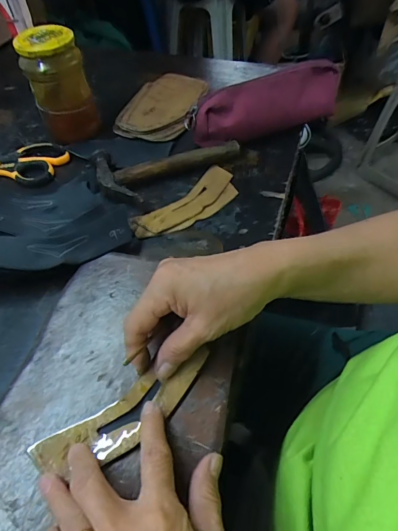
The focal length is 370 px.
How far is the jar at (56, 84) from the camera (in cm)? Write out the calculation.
Edges: (40, 25), (76, 142)
Real size ~ 16.8 cm
Apparent size = sqrt((76 - 40)**2 + (142 - 25)**2) = 122 px
Distance = focal length * real size / apparent size = 370 * 16.8 / 122 = 51.0 cm
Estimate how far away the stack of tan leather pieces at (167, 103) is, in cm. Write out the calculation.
Edges: (113, 131), (207, 84)
Real size ~ 16.5 cm
Apparent size = sqrt((207 - 113)**2 + (131 - 84)**2) = 105 px
Distance = focal length * real size / apparent size = 370 * 16.5 / 105 = 58.1 cm
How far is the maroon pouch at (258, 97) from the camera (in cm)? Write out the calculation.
Edges: (193, 127), (339, 81)
Real size ~ 20.9 cm
Apparent size = sqrt((339 - 193)**2 + (127 - 81)**2) = 153 px
Distance = focal length * real size / apparent size = 370 * 20.9 / 153 = 50.5 cm
